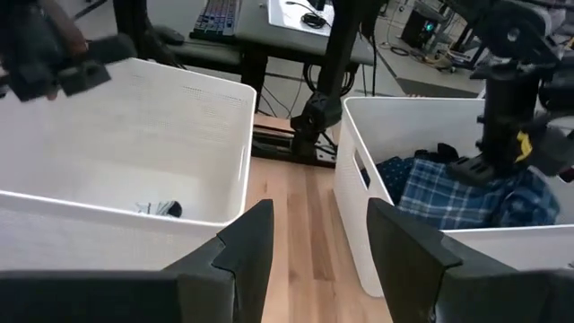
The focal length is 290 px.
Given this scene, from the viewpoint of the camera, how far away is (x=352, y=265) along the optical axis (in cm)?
52.3

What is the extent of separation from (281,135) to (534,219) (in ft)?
1.694

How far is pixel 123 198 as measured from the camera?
498 millimetres

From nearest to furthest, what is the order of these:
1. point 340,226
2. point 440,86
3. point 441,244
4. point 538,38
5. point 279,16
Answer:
point 441,244
point 538,38
point 340,226
point 279,16
point 440,86

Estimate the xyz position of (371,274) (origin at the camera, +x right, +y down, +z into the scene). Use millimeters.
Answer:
(126, 174, 448)

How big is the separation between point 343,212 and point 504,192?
0.878 feet

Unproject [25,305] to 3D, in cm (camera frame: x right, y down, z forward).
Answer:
(-3.2, 1.7, 3.4)

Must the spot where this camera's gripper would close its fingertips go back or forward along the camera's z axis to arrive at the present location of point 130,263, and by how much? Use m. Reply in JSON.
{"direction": "forward", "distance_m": 0.176}

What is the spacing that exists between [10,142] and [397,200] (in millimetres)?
598

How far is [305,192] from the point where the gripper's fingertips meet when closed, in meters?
0.528

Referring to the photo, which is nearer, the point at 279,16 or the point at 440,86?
the point at 279,16

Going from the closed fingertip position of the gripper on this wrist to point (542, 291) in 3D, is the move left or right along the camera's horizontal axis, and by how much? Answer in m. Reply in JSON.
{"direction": "right", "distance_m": 0.024}

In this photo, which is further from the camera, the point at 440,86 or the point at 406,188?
the point at 440,86

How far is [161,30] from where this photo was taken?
83.4cm

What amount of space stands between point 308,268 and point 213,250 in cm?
46.4

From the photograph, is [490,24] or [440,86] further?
[440,86]

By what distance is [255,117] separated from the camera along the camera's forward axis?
78.1cm

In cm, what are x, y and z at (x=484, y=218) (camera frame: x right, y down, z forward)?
(31.1, 8.9, 45.9)

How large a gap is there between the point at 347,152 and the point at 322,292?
24.2cm

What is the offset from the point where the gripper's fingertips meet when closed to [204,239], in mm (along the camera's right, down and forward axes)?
(-88, 50, 151)

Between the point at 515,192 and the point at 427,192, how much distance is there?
0.124 metres

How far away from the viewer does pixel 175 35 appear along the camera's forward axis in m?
0.845

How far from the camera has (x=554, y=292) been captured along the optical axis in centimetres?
3.7

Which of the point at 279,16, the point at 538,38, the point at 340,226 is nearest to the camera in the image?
the point at 538,38

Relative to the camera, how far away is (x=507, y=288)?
45mm

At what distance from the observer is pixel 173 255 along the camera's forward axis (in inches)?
10.90

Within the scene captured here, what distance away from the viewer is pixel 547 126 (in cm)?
39.4
